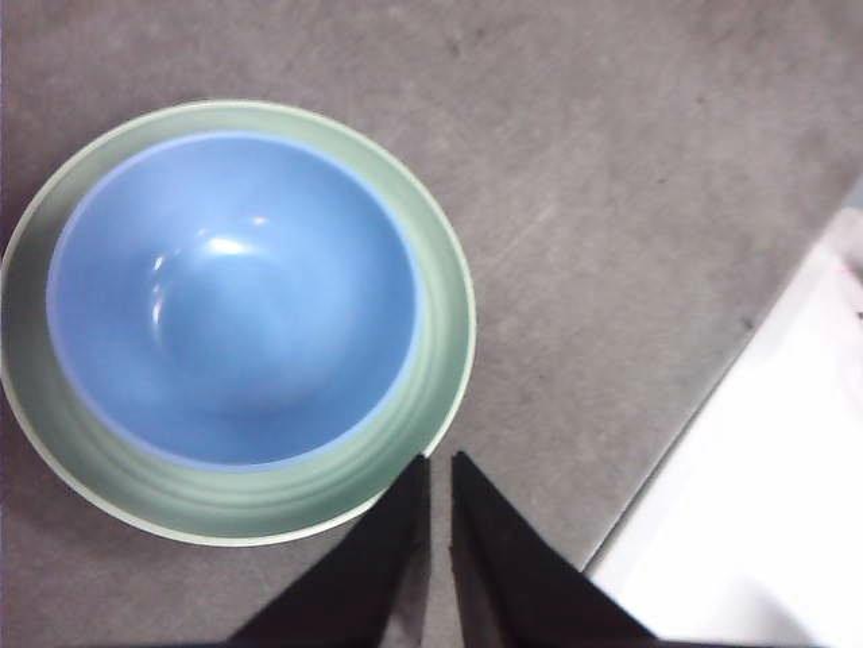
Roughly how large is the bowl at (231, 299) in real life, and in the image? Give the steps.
True size ≈ 13.9 cm
Opposite edges: (232, 131), (232, 469)
Size in pixels = 469 − 131 = 338 px
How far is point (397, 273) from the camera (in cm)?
28.1
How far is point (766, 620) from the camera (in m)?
0.336
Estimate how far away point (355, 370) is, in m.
0.283
